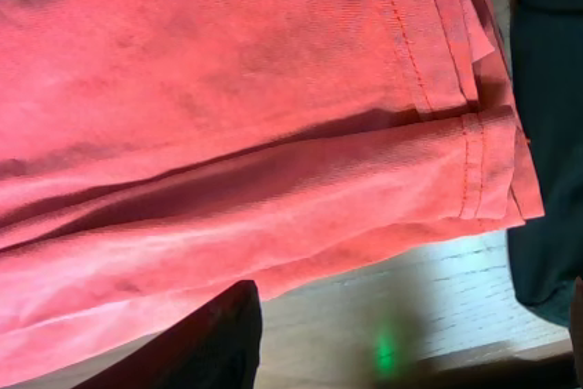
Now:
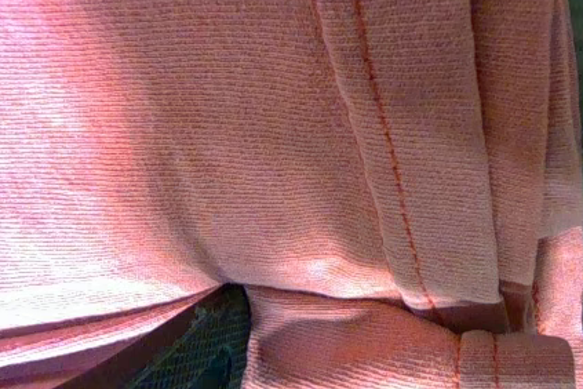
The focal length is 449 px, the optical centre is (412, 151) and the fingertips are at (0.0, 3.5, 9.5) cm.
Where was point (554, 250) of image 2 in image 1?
[483, 67]
